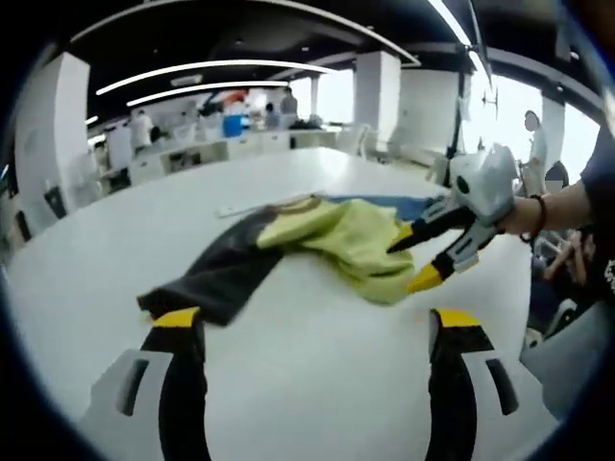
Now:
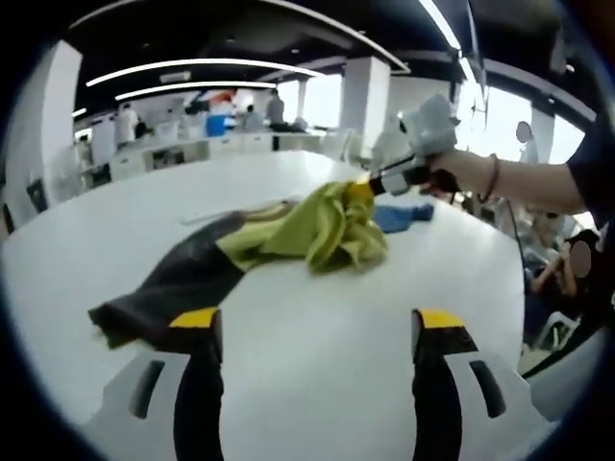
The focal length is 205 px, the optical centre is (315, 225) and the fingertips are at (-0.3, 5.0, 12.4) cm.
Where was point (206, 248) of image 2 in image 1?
[245, 239]
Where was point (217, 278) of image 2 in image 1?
[253, 267]
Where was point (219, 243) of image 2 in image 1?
[255, 235]
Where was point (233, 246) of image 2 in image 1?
[267, 238]
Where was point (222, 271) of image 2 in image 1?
[258, 261]
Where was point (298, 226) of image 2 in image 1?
[328, 219]
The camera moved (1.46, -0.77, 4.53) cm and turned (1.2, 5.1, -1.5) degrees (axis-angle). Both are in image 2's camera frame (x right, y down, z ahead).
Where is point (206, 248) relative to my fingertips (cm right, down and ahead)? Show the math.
Match in image 1: (245, 239)
Lens distortion: too large to triangulate
Depth by eye ~ 26.7 cm
Right of the camera ~ -15.9 cm
Down from the camera ~ 3.3 cm
Offset = (right, down, depth) - fingertips = (-15.9, 3.3, 26.7) - (-0.3, 5.0, 12.4) = (-15.6, -1.7, 14.3) cm
Would the fingertips close on that exact spot? no
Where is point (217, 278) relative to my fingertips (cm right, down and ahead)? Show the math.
Match in image 1: (253, 267)
Lens distortion: too large to triangulate
Depth by eye ~ 23.0 cm
Right of the camera ~ -12.2 cm
Down from the camera ~ 6.6 cm
Offset = (right, down, depth) - fingertips = (-12.2, 6.6, 23.0) - (-0.3, 5.0, 12.4) = (-11.9, 1.6, 10.6) cm
Would the fingertips close on that exact spot? no
